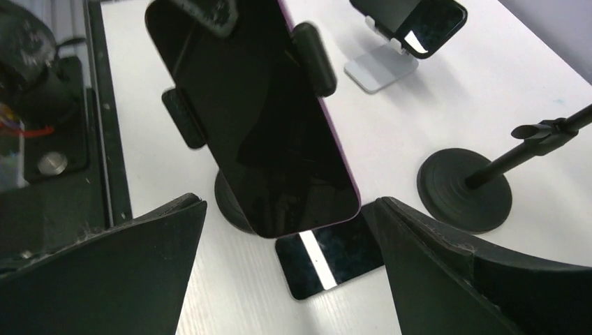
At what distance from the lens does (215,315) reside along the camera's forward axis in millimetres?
299

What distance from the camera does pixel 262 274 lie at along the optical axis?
319 millimetres

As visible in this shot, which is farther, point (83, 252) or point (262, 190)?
point (262, 190)

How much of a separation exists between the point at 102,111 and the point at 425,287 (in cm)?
45.9

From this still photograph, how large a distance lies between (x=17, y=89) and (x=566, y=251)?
25.03 inches

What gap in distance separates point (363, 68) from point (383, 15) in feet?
0.277

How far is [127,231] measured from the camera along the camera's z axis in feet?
0.307

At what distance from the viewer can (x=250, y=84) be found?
15.0cm

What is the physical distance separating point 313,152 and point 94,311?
0.376 ft

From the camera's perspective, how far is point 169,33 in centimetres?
14.8

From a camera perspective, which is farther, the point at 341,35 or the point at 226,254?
the point at 341,35

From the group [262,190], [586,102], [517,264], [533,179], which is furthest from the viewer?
[586,102]

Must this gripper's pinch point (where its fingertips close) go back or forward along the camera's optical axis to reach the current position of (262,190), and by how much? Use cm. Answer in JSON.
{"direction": "forward", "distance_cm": 2.7}

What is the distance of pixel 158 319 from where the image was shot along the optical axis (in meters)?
0.099

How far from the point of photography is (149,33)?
0.151 m

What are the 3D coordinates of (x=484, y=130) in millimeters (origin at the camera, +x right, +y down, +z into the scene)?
(269, -50, 422)

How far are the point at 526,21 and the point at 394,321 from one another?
23.29 inches

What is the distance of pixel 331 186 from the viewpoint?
0.544ft

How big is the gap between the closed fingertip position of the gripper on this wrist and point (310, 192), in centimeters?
2.4

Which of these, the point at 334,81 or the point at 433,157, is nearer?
the point at 334,81

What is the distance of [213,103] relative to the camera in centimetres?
15.9

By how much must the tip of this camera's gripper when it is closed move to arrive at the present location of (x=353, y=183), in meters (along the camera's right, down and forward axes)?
(0.035, -0.009, 0.014)

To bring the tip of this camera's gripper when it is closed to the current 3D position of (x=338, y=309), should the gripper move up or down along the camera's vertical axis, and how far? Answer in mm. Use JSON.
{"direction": "down", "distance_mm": 128}

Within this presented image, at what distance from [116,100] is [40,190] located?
14.8cm

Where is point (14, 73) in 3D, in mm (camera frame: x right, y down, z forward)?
(-276, -92, 295)

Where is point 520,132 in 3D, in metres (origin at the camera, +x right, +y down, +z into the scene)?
(0.189, -0.028, 0.249)

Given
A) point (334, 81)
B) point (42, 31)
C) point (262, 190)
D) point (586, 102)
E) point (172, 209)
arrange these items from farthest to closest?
point (586, 102)
point (42, 31)
point (262, 190)
point (334, 81)
point (172, 209)
